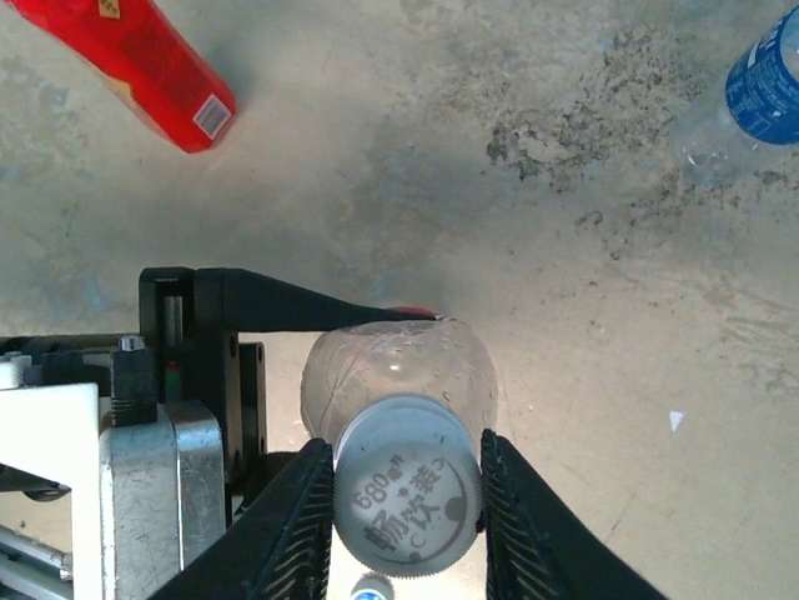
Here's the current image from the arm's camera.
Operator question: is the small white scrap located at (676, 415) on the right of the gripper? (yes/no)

yes

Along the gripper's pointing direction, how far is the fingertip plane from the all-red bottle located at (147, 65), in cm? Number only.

25.2

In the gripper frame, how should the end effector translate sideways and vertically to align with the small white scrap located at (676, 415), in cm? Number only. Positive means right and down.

[18.6, 15.4]

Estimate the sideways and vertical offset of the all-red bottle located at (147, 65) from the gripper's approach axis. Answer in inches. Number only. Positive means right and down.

[-6.2, -2.4]

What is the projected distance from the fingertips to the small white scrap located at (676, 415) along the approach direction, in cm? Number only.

19.1

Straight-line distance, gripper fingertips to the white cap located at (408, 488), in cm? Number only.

0.5

